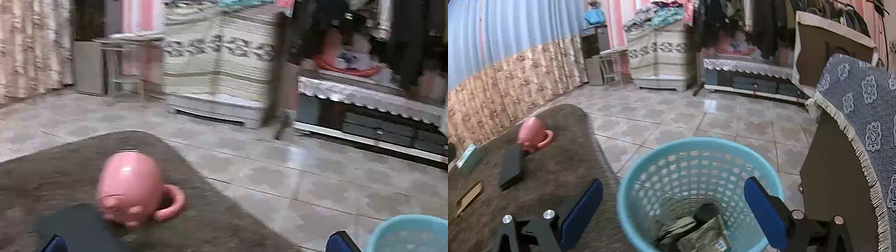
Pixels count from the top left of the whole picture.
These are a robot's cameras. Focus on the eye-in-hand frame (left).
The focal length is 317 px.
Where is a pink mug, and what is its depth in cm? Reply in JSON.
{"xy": [134, 190], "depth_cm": 34.6}
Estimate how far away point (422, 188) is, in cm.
142.4
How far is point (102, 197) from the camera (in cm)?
34.9
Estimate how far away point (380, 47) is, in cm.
178.0
